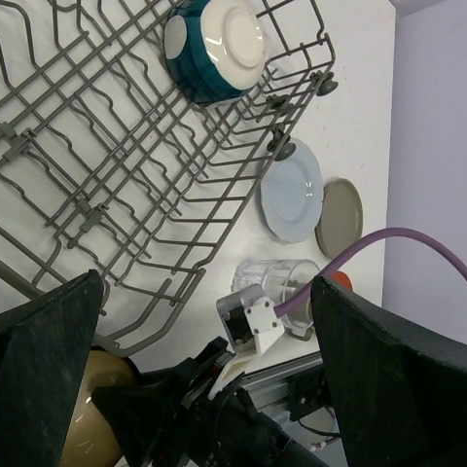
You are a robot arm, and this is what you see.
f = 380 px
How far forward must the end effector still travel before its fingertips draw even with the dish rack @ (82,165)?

18.4 centimetres

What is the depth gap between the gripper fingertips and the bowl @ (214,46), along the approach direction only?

28.7 centimetres

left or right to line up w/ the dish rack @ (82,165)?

Left

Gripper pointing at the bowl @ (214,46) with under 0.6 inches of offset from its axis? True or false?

False

